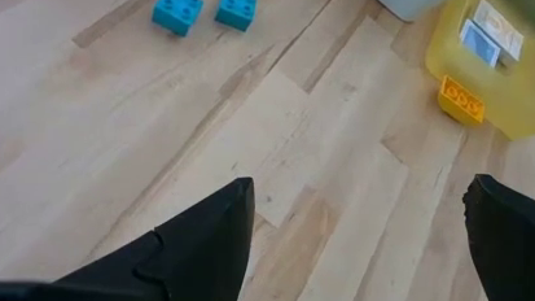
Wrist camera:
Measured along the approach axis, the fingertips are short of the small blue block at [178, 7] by 10.8 in.
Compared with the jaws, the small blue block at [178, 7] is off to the left.
